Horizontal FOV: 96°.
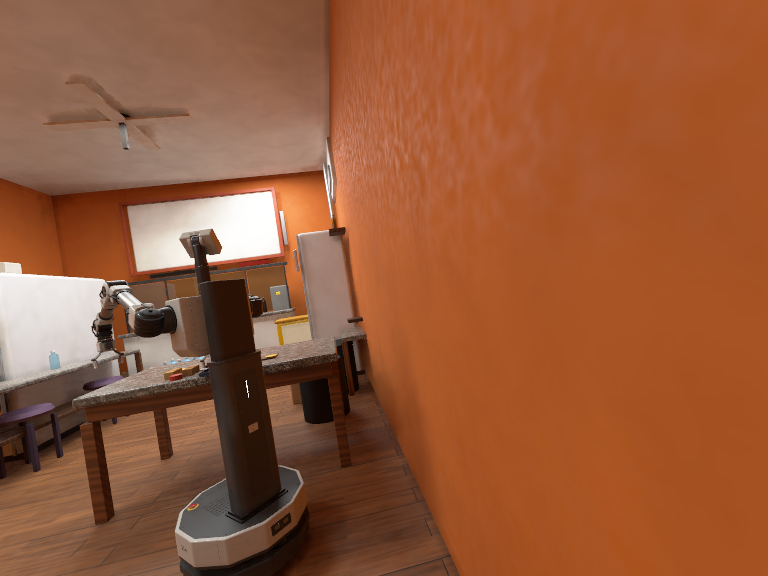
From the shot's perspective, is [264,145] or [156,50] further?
[264,145]

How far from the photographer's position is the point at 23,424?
3.191 metres

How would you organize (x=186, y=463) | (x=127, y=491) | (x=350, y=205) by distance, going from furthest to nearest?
(x=350, y=205) → (x=186, y=463) → (x=127, y=491)

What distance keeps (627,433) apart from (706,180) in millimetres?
297

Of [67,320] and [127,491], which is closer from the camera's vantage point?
[127,491]

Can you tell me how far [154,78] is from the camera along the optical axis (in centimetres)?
318.6

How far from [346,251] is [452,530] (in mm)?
4013

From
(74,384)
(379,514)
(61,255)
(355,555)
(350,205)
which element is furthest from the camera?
(61,255)

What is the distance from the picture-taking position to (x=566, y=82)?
0.430m

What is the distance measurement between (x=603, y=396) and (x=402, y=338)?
1324 mm

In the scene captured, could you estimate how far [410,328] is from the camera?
1.532 m

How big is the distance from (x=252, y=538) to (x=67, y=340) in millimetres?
4257

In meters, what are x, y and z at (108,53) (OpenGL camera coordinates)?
(-2.254, 1.918, -2.814)

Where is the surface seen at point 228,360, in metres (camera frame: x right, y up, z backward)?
(-0.666, -0.310, -1.472)

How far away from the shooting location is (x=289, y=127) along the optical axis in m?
4.468

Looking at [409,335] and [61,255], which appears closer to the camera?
[409,335]

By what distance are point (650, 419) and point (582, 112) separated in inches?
14.30

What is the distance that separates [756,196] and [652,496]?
339mm

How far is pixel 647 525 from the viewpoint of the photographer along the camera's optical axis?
1.344ft

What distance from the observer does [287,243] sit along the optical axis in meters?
5.985

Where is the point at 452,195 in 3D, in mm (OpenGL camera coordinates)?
(167, 226, -840)

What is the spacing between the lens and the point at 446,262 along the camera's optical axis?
3.124ft

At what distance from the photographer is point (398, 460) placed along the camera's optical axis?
7.384ft
